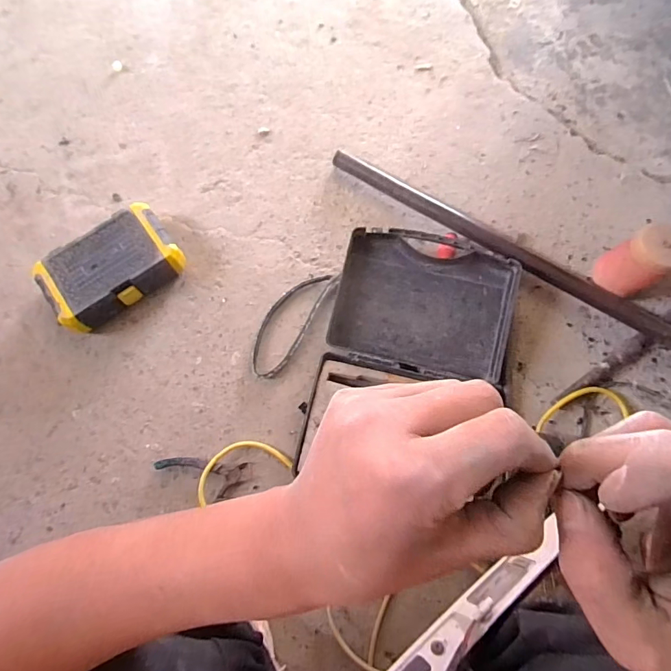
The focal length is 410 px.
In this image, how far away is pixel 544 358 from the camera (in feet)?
2.50

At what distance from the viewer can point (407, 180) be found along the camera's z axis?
0.87m

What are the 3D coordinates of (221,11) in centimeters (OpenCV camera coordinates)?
(-27.9, -78.7, 100.4)

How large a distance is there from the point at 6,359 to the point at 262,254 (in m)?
0.52

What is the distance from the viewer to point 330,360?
706mm

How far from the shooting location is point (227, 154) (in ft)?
2.87

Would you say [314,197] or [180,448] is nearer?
[180,448]

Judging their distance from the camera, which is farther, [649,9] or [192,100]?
[649,9]

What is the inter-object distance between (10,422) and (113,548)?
0.69 metres

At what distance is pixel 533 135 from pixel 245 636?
1.02m

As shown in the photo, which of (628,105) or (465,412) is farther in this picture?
(628,105)

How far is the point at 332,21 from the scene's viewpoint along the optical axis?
3.259 feet

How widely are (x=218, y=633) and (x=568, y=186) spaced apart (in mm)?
959

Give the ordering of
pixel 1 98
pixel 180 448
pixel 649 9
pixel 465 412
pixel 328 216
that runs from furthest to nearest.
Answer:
pixel 649 9
pixel 1 98
pixel 328 216
pixel 180 448
pixel 465 412

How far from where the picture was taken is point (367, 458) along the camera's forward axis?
14.6 cm

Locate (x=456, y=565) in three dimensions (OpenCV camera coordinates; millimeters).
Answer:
(48, 91, 166)

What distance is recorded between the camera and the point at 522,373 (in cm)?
74.6

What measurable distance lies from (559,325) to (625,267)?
0.14 meters

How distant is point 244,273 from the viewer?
2.590 ft

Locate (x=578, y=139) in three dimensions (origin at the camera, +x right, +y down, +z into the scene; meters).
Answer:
(0.523, -0.423, 0.923)

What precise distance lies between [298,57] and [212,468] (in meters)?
0.92

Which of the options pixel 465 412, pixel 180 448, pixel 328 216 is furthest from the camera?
pixel 328 216

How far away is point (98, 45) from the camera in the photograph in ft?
3.14
